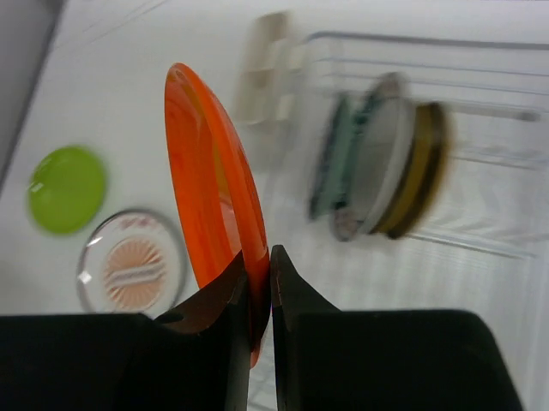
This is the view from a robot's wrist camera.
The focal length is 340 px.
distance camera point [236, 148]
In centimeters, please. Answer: Approximately 12 cm.
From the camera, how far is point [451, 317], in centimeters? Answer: Approximately 3 cm.
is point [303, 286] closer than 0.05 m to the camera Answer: No.
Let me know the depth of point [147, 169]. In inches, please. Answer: Approximately 21 in.
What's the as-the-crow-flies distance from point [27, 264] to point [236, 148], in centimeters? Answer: Approximately 60 cm.
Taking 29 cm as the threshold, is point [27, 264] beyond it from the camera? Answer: Yes.
